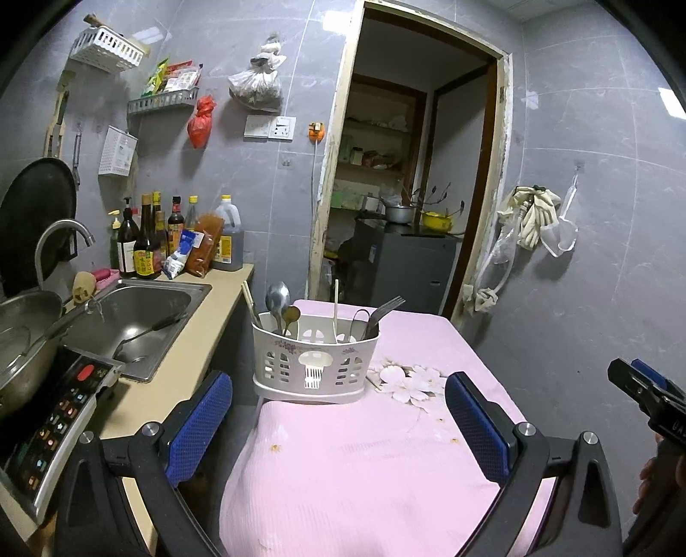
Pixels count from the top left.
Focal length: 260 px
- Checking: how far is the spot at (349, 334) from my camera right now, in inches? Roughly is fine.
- The depth is 17 inches.
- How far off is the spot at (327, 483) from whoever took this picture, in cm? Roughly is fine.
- Around 27 centimetres.
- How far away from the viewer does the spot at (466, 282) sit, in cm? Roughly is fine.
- That's 113 centimetres.
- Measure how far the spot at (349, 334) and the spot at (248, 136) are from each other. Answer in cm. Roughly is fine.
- Around 75 centimetres.
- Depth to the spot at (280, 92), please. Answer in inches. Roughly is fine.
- Estimated at 25 inches.
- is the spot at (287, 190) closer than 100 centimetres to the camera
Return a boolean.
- true
